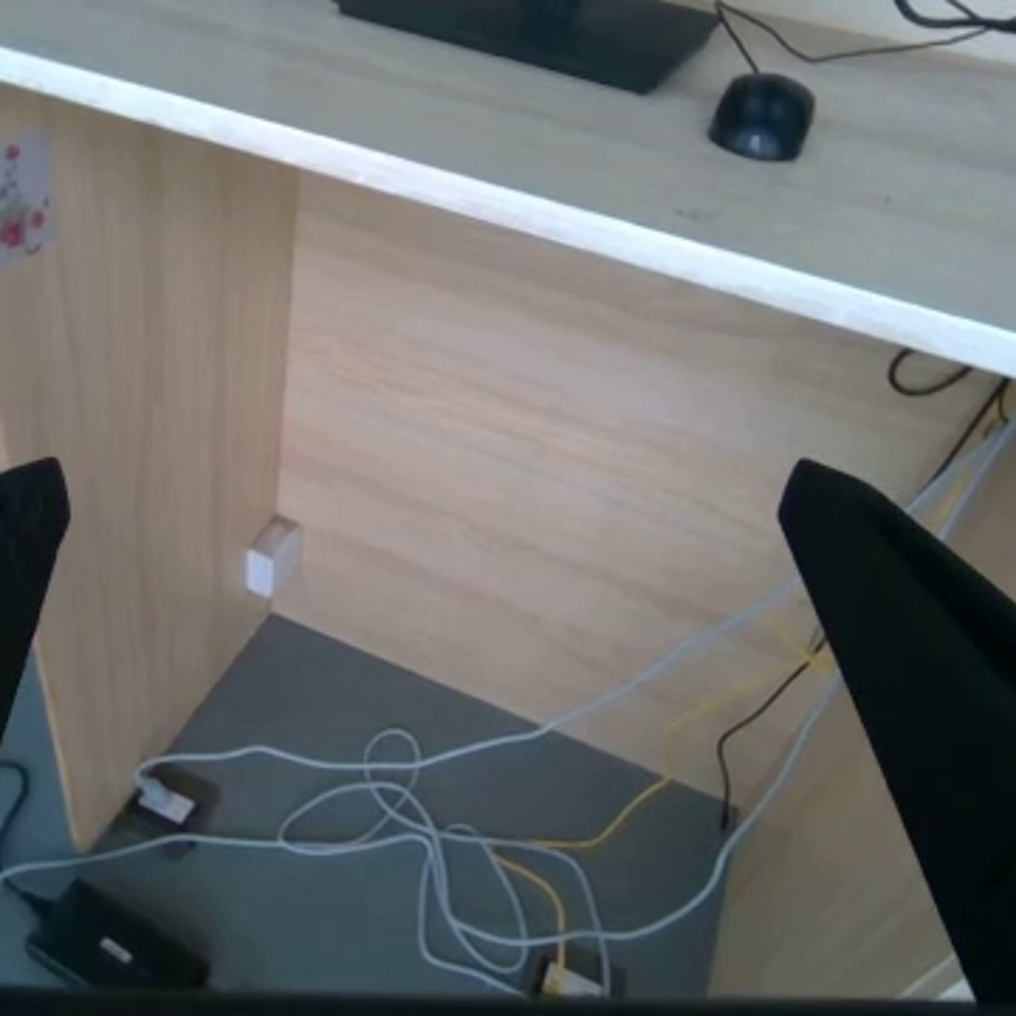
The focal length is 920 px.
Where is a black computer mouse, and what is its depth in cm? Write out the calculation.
Pixel: (769, 103)
Edge pixels: (720, 100), (804, 132)
Size in pixels = sqrt((804 - 720)^2 + (132 - 100)^2) = 90 px
Actual size ≈ 4.7 cm
Distance = focal length * actual size / size in pixels = 920 * 4.7 / 90 = 48.0 cm
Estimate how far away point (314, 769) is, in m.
1.353
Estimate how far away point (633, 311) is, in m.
1.003
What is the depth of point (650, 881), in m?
1.281
